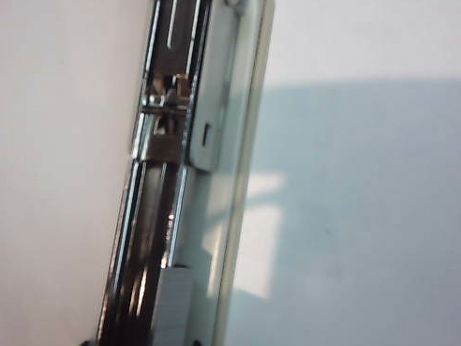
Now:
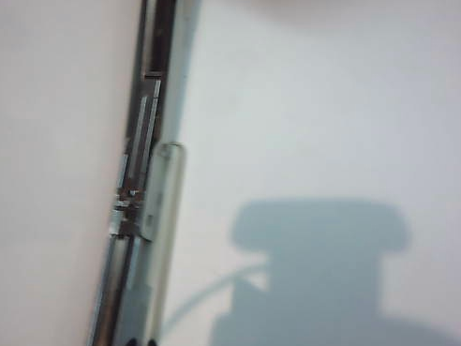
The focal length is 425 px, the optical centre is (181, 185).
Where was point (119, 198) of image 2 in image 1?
[147, 90]
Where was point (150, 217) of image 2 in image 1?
[207, 128]
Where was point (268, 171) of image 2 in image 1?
[446, 30]
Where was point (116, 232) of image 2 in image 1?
[145, 155]
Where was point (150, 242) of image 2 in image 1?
[208, 173]
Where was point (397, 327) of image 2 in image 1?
out of view
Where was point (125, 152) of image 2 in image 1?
out of view
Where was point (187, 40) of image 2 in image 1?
out of view
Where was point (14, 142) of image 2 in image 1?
out of view
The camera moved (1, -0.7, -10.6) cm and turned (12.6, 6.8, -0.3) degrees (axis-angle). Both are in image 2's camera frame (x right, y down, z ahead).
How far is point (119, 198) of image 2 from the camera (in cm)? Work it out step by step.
In image 1: (147, 90)
Lens distortion: small
Corrected for the turn = (147, 90) rotated by (-12.6, -6.8, 0.3) degrees = (97, 184)
Disparity in x = 97 − 119 = -22 px
Pixels from centre = 97 − 181 = -84 px
Depth = (focal length × move right − pixels from centre × move ahead) / disparity = (425 × 1 − (-84) × (-10.6)) / (-22) = (425 − 890.4) / (-22) = -465.4 / (-22) = 21.2 cm
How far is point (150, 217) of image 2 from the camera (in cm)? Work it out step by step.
In image 1: (207, 128)
Lens distortion: small
Corrected for the turn = (207, 128) rotated by (-12.6, -6.8, 0.3) degrees = (156, 222)
Disparity in x = 156 − 150 = 6 px, too small to triangulate
Depth ≈ 22.4 cm
